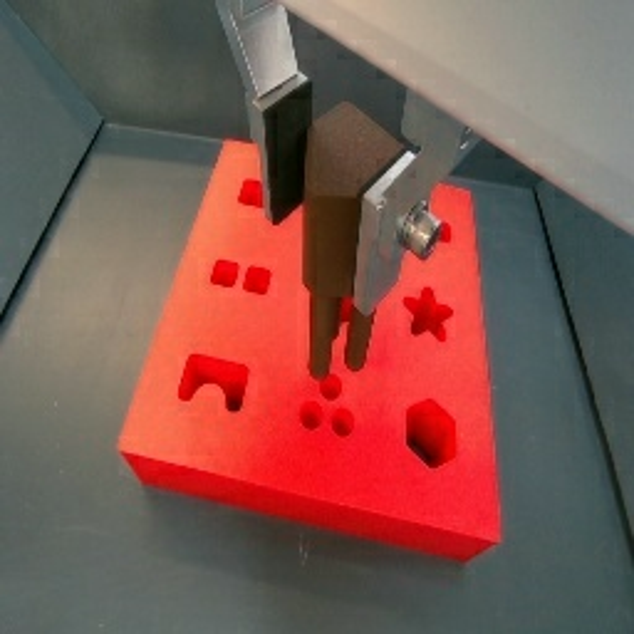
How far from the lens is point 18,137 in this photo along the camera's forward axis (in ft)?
1.17

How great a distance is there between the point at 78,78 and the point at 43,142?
7.6 cm

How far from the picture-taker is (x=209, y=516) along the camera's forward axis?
26.1 cm

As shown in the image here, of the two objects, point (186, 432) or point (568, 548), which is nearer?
point (186, 432)

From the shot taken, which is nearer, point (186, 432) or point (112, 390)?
point (186, 432)

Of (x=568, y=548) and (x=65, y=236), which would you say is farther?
(x=65, y=236)

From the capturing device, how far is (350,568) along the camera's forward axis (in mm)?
254

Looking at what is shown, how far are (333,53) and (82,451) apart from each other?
34.4 cm

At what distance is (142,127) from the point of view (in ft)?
1.42

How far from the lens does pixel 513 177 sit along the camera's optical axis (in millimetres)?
429

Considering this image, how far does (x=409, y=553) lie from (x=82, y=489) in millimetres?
226

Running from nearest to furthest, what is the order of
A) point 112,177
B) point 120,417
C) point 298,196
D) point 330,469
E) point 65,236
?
point 298,196
point 330,469
point 120,417
point 65,236
point 112,177

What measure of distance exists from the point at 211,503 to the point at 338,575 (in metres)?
0.09

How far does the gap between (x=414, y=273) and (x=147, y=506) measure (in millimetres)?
232

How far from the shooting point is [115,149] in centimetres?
41.4

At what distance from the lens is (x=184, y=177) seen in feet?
1.32

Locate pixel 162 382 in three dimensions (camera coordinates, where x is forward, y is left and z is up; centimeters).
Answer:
(24.8, 9.5, -3.2)

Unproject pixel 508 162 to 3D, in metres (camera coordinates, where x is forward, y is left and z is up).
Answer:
(0.420, -0.218, 0.127)

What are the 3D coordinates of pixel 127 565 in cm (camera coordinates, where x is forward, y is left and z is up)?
(24.5, 11.6, -12.0)

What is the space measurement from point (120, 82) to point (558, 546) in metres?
0.51

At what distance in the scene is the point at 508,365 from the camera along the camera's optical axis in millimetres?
332

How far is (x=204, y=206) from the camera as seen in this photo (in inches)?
12.49

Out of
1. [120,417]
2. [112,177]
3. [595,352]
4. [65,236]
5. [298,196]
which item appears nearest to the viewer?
[298,196]
